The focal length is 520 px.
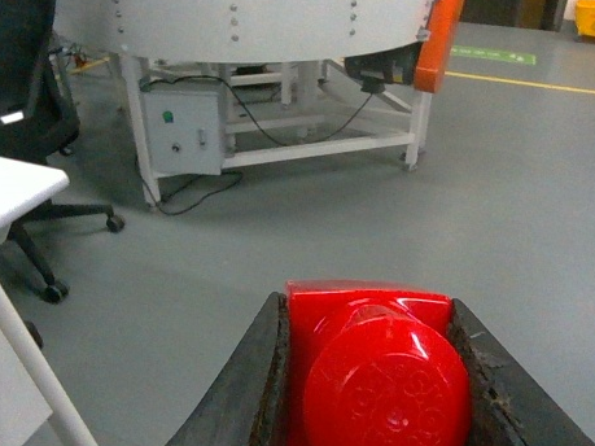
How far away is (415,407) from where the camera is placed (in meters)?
0.075

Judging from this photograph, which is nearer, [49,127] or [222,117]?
[49,127]

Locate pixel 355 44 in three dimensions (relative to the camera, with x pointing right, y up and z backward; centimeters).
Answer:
(19.1, 59.1, -170.2)

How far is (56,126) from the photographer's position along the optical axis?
5.031 ft

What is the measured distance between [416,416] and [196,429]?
0.031 metres

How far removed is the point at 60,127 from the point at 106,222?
456mm

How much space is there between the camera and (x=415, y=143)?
2266 mm

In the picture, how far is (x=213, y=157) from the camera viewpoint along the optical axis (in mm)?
1887

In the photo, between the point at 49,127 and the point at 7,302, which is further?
the point at 49,127

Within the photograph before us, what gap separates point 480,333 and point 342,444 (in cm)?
2.7

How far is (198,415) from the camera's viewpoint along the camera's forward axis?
69mm

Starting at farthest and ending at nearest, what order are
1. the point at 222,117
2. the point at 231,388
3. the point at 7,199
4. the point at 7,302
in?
1. the point at 222,117
2. the point at 7,302
3. the point at 7,199
4. the point at 231,388

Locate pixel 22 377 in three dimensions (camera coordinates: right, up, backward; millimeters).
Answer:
(-424, -239, -824)

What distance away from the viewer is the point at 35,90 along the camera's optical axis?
141.2cm

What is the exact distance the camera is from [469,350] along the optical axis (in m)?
0.078

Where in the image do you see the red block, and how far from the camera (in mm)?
(375, 392), 75 mm

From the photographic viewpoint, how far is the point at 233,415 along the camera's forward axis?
6.8cm

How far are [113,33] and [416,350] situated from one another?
1.789 metres
